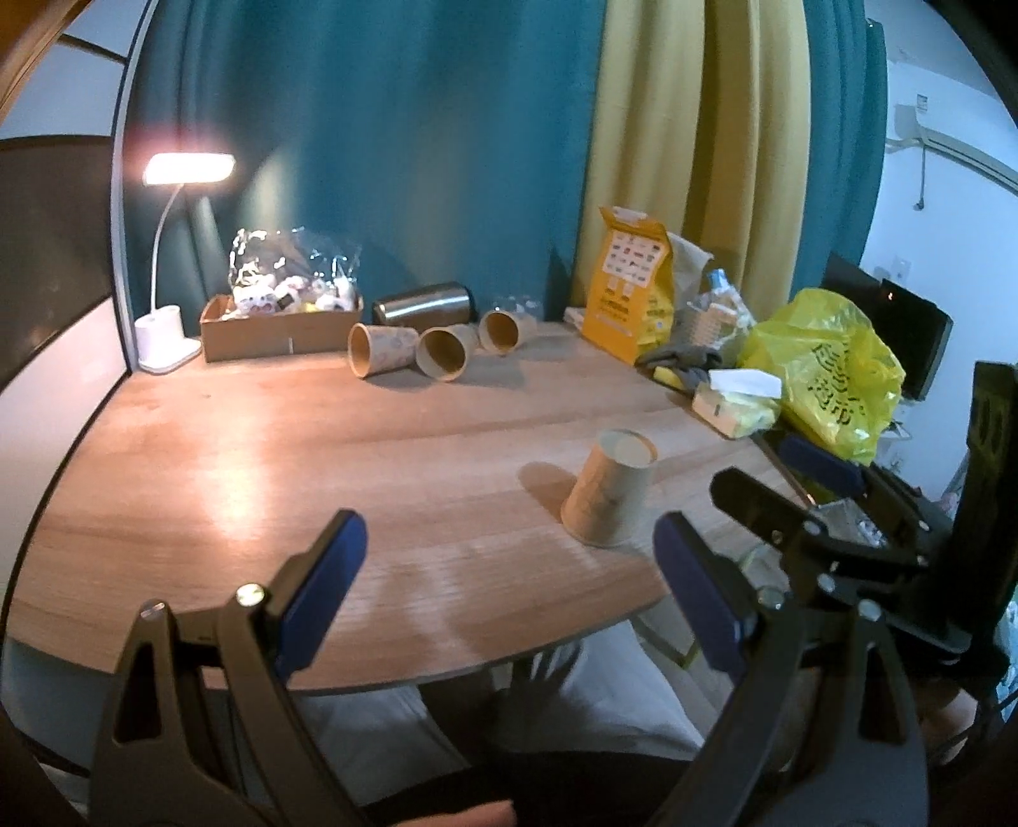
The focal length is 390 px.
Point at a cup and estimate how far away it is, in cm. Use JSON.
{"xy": [602, 512], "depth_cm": 29.6}
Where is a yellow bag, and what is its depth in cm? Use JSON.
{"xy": [843, 380], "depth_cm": 45.6}
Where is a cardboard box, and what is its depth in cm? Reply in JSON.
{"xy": [280, 334], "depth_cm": 48.8}
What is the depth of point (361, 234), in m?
0.570
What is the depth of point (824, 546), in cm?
9.1
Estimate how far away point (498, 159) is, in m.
0.581
